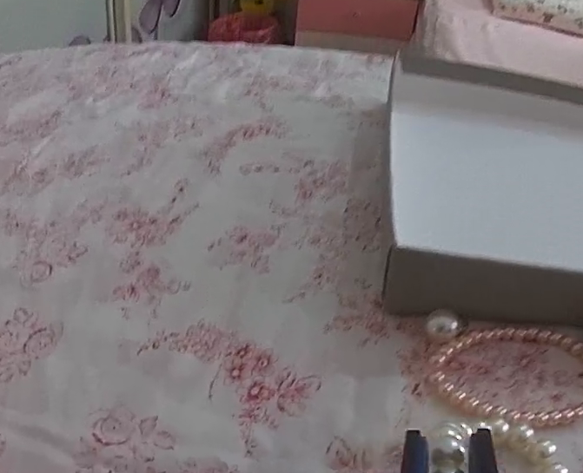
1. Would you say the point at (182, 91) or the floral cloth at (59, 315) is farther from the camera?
Between the floral cloth at (59, 315) and the point at (182, 91), the one that lies farther from the camera is the point at (182, 91).
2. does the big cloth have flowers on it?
yes, it does
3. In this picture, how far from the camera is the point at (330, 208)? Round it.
The estimated depth of the point at (330, 208) from the camera is 27 centimeters.
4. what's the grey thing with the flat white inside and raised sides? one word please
box
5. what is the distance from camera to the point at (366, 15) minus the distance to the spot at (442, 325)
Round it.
In this image, the point at (366, 15) is behind the spot at (442, 325) by roughly 165 centimeters.
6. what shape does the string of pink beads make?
a round loop
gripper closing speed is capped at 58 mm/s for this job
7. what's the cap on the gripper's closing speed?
the closing speed is capped at 58 mm/s.
